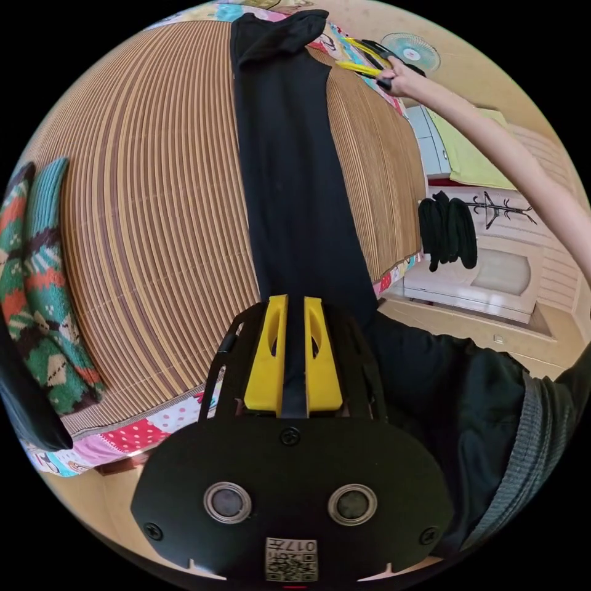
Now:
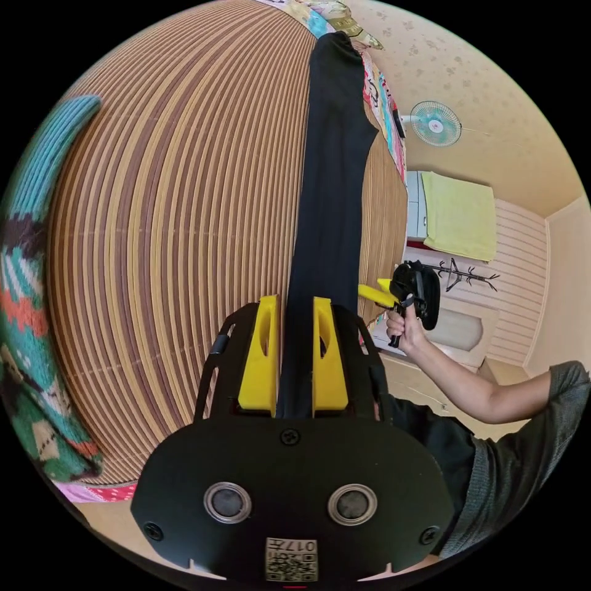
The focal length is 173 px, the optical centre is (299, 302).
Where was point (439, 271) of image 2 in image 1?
[474, 208]
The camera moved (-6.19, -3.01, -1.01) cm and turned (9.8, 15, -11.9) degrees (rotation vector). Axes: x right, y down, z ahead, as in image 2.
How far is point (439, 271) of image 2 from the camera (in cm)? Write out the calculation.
In image 1: (474, 208)
Lens distortion: too large to triangulate
Depth ≈ 188.4 cm
